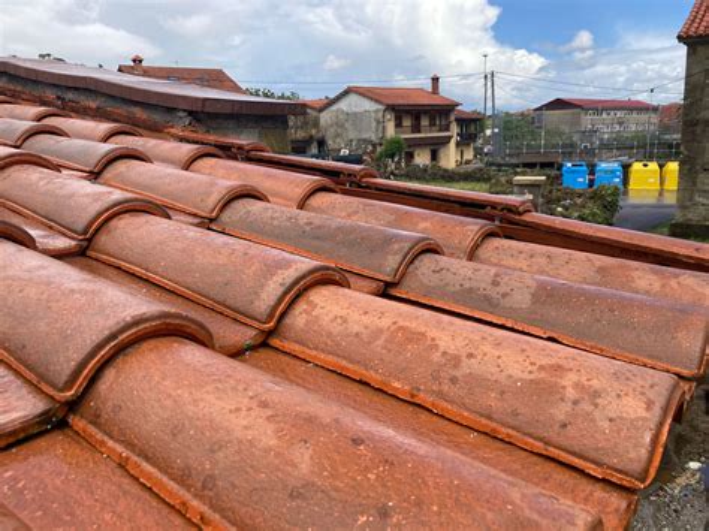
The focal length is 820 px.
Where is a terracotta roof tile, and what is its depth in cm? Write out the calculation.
Pixel: (492, 379)
Edge pixels: (286, 313), (666, 436)
Size in pixels = √((666 - 286)² + (436 - 313)²) = 399 px
True size ≈ 39.5 cm
Distance = focal length × true size / size in pixels = 820 × 39.5 / 399 = 81.2 cm
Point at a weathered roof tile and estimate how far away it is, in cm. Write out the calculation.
Pixel: (213, 271)
Edge pixels: (93, 238), (344, 283)
Size in pixels = √((344 - 93)² + (283 - 238)²) = 255 px
True size ≈ 25.9 cm
Distance = focal length × true size / size in pixels = 820 × 25.9 / 255 = 83.3 cm
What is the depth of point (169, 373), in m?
0.801
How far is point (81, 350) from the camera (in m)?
0.802
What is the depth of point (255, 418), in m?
0.796
